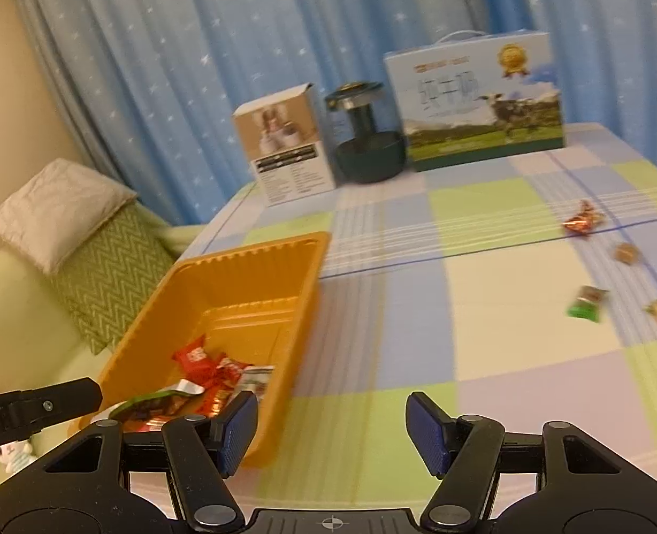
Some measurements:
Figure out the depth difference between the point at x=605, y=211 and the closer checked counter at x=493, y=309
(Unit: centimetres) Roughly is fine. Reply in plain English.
It's 6 centimeters farther away.
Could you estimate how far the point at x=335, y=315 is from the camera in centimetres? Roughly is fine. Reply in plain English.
Roughly 42 centimeters.
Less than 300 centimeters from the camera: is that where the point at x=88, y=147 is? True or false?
True.
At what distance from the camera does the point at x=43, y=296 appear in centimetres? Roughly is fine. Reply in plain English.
107 centimeters or so.
